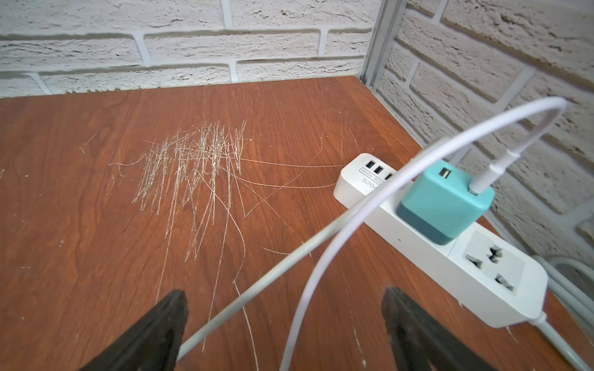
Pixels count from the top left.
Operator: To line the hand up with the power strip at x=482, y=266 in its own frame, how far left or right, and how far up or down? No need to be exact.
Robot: 0.15 metres to the right, 0.04 metres down
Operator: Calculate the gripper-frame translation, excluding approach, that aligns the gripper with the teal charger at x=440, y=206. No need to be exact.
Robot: 0.11 metres to the right, 0.01 metres up
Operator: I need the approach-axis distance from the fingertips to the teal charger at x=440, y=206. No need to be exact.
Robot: 0.07 metres
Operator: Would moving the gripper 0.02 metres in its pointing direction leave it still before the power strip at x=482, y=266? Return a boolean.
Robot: True
